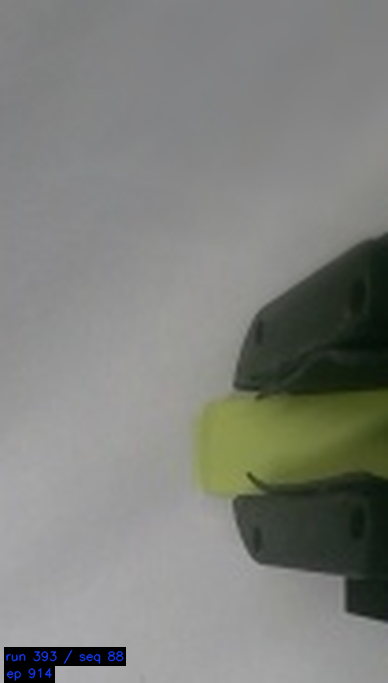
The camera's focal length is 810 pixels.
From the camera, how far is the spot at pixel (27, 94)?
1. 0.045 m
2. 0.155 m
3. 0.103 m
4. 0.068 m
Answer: 2
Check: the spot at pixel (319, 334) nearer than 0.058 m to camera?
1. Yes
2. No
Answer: 2
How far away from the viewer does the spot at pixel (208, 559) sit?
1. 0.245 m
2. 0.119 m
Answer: 2
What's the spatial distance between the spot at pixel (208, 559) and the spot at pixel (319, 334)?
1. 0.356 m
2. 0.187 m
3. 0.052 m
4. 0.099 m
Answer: 3
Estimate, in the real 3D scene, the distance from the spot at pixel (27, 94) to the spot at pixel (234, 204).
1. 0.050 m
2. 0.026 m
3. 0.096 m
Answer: 1
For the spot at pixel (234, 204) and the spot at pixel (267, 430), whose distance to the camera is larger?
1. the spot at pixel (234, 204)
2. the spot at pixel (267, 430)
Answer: 1
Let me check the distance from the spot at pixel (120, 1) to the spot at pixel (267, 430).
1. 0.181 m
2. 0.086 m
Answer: 2
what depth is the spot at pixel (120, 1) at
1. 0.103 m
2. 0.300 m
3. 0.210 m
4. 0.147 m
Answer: 4
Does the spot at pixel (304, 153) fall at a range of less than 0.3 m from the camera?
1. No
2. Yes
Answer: 2
